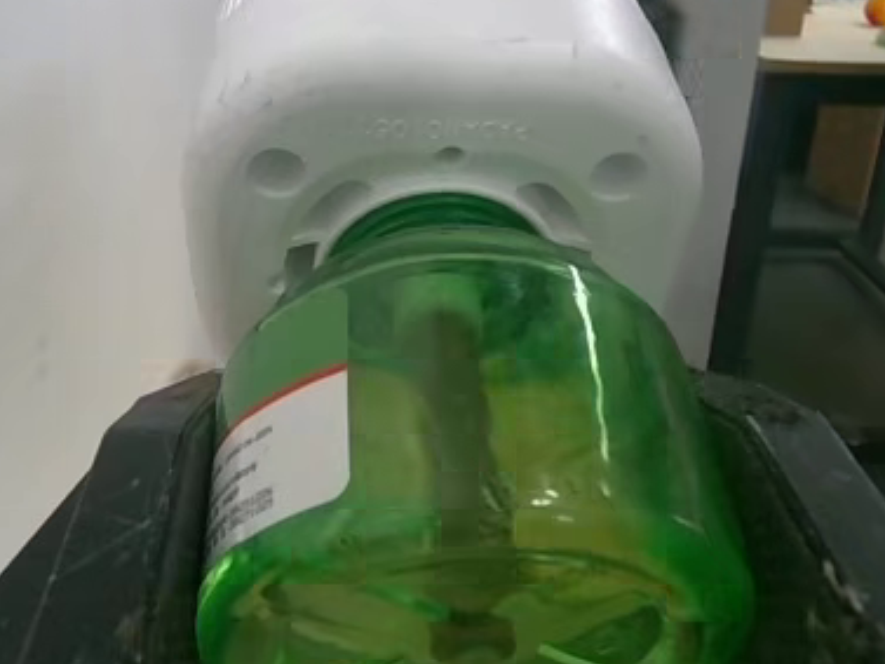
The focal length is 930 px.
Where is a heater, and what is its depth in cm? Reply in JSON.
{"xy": [437, 64], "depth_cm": 8.7}
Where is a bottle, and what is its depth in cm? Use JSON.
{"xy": [473, 486], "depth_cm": 6.4}
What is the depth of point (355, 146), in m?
0.090
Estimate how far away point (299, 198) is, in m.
0.093
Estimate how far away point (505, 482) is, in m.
0.064
